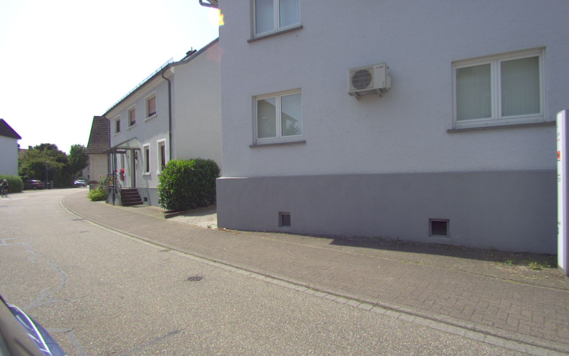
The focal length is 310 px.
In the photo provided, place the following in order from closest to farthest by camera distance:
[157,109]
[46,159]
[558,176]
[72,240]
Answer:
[558,176] → [72,240] → [157,109] → [46,159]

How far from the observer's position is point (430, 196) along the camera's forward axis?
6233mm

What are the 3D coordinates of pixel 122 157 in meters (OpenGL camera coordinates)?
(-10.78, 1.30, -20.52)

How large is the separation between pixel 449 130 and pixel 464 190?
1174 mm

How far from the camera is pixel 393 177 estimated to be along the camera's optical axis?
21.5 feet

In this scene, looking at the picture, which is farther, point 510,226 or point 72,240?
point 72,240

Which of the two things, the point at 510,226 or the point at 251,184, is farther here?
the point at 251,184

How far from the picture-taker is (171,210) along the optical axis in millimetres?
12454

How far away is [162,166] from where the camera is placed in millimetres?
12785

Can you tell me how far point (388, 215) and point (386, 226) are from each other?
0.23 meters

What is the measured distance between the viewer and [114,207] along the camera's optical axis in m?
16.3

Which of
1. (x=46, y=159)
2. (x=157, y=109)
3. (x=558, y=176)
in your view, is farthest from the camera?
(x=46, y=159)

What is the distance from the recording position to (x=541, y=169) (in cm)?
543

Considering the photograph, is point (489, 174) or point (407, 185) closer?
point (489, 174)

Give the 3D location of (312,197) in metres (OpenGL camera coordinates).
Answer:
(0.66, -0.45, -7.40)

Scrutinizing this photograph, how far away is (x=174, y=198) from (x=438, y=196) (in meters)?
9.34

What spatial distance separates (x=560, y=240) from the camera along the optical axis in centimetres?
532

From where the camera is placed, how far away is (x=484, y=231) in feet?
19.1

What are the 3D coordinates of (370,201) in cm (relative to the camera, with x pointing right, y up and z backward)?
(187, -49, -676)

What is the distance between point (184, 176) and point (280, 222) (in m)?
5.84

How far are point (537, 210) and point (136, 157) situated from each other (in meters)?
17.7

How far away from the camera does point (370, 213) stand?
6.76 metres

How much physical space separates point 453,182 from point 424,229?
3.48 ft
